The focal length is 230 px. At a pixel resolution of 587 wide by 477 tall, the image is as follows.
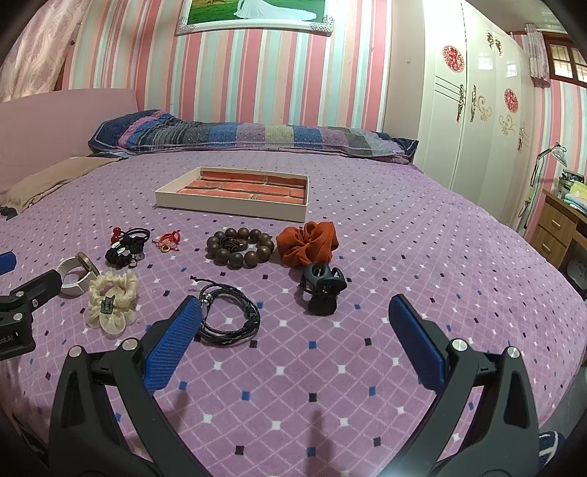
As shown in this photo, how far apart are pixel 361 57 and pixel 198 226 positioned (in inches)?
78.19

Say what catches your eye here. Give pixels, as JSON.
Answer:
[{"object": "black cord bracelet", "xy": [229, 312]}]

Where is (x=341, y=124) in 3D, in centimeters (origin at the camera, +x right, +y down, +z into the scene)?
(41.1, -92.9, 174.1)

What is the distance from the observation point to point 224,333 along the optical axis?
18.0cm

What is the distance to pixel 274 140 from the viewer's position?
119.0cm

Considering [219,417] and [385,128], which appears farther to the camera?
[385,128]

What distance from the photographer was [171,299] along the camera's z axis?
21.4 cm

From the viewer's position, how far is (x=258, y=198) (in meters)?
0.517

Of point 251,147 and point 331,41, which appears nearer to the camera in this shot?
point 251,147

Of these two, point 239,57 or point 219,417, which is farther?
point 239,57

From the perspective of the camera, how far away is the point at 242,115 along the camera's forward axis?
1.669m

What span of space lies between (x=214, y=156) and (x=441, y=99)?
1.489 metres

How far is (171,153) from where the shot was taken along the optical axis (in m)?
1.066

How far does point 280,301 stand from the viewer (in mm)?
237

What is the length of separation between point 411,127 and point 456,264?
1.356 metres

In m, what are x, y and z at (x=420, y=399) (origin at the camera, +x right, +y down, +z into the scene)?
(0.112, 0.146, 0.135)

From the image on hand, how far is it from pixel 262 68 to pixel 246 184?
150.3 cm

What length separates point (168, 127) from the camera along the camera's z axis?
125.4 cm
